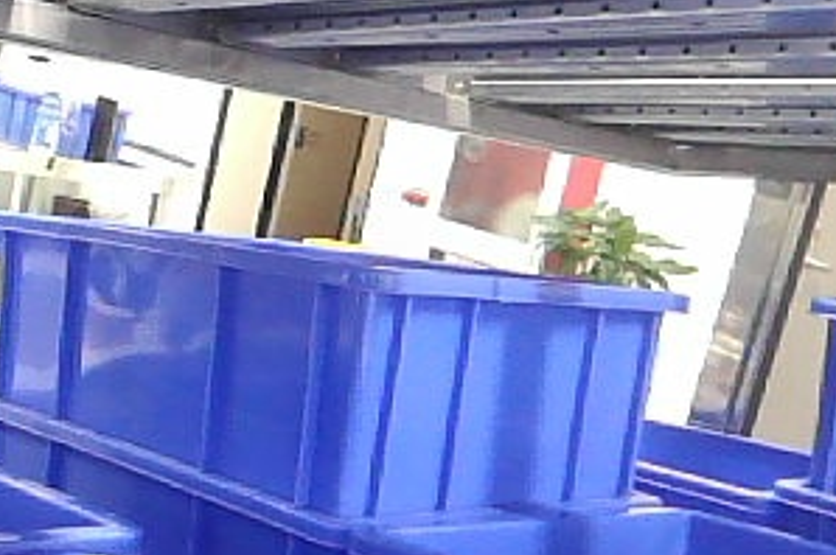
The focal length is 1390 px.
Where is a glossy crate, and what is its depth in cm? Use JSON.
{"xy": [352, 385], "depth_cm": 82.6}
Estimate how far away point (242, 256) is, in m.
0.895
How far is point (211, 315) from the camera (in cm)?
91.3
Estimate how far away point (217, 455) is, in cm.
91.0
